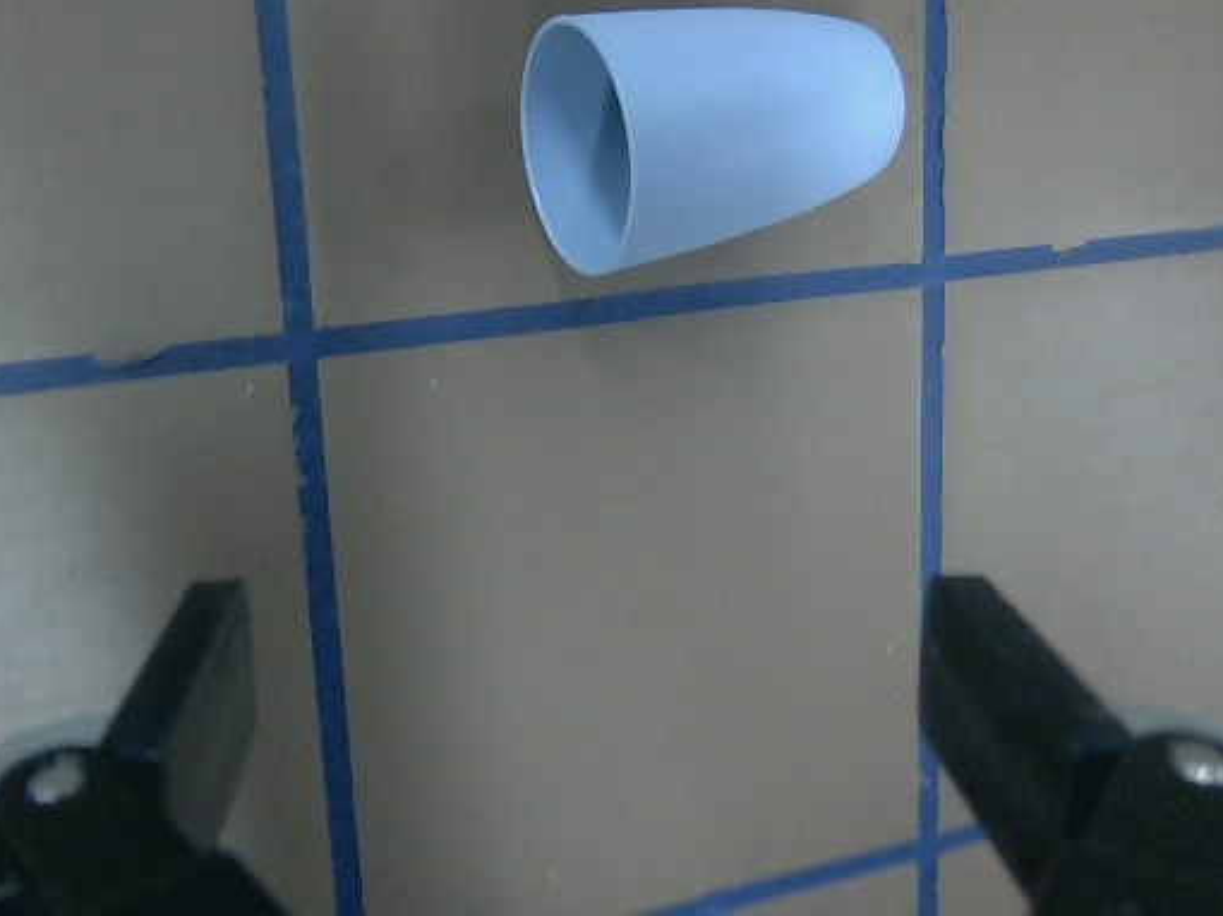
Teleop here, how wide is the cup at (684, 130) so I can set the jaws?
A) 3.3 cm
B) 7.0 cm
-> B) 7.0 cm
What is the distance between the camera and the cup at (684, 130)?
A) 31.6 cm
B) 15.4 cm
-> A) 31.6 cm
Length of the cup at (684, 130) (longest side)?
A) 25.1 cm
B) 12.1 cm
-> B) 12.1 cm
